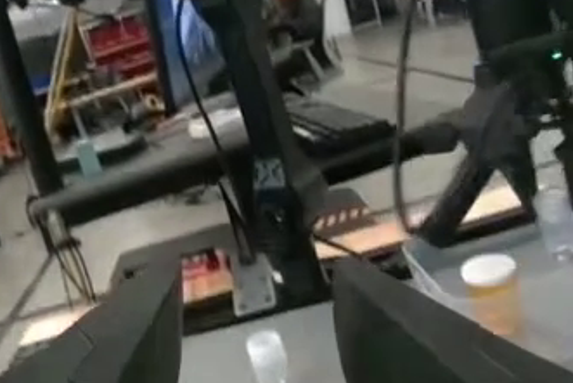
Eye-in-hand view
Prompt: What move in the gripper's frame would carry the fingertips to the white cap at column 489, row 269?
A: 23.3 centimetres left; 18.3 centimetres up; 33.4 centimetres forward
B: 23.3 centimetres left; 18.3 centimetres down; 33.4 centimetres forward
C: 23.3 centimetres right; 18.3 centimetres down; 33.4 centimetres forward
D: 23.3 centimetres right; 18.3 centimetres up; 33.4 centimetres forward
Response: C

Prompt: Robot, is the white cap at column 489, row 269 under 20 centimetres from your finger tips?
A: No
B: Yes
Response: A

